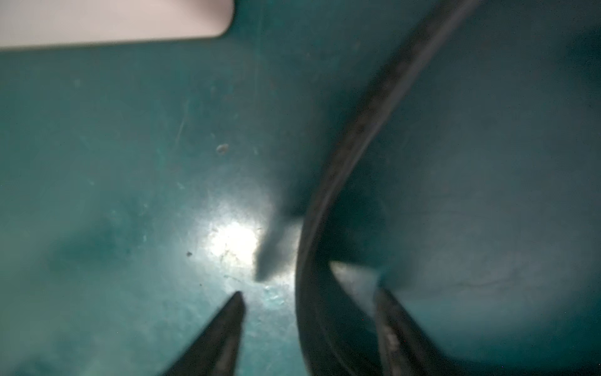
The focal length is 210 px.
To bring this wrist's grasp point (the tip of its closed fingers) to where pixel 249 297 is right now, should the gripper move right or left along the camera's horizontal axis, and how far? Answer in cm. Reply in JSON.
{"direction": "left", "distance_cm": 3.0}

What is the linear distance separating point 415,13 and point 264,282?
4.91 inches

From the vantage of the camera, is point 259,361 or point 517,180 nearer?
point 517,180

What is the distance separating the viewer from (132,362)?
0.153m

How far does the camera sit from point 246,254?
10.9cm

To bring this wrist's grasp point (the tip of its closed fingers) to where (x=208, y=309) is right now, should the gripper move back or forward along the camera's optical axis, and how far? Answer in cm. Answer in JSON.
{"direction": "forward", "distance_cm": 3.0}

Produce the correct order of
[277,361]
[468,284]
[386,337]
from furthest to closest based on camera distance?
1. [277,361]
2. [468,284]
3. [386,337]

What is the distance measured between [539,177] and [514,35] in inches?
1.92

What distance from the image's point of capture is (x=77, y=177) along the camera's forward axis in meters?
0.110

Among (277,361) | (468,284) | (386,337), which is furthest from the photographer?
(277,361)

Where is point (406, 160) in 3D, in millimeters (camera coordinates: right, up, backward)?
(41, 9, -82)

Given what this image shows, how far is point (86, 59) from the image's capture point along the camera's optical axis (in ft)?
0.298

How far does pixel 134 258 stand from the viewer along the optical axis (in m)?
0.121

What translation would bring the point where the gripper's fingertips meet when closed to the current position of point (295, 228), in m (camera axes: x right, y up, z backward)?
(-0.004, 0.032, -0.005)

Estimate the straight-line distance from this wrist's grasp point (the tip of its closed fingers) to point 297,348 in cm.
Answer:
4.8

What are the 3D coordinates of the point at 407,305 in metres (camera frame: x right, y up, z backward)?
(0.049, -0.052, -0.098)

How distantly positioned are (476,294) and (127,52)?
0.590 ft

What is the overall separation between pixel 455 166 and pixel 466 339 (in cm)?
7.8

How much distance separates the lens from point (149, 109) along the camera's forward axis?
0.307ft

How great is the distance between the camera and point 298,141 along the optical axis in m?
0.089

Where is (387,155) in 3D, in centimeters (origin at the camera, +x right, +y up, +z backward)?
(3.3, 1.1, -8.1)

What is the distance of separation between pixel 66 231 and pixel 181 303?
7.7cm

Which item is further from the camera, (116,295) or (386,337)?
(116,295)

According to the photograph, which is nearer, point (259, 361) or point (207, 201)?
point (207, 201)

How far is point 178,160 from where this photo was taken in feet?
0.326

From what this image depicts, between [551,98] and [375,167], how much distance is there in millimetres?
61

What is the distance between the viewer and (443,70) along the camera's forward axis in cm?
7.0
